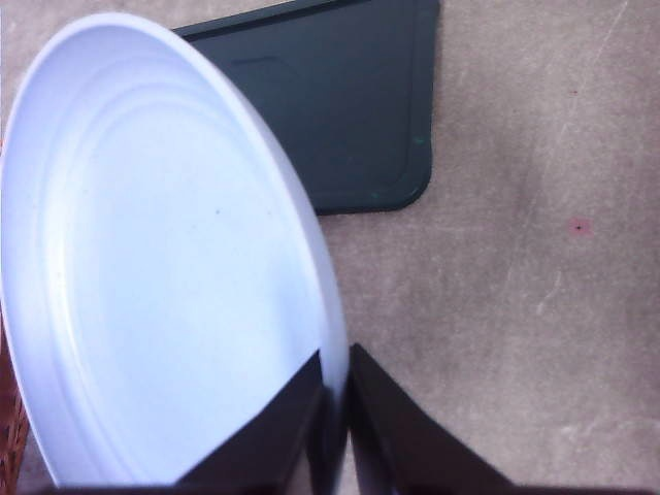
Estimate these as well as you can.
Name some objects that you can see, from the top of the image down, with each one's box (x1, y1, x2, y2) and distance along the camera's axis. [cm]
1. dark green tray: [175, 0, 439, 213], 30.1 cm
2. brown wicker basket: [0, 326, 28, 495], 31.1 cm

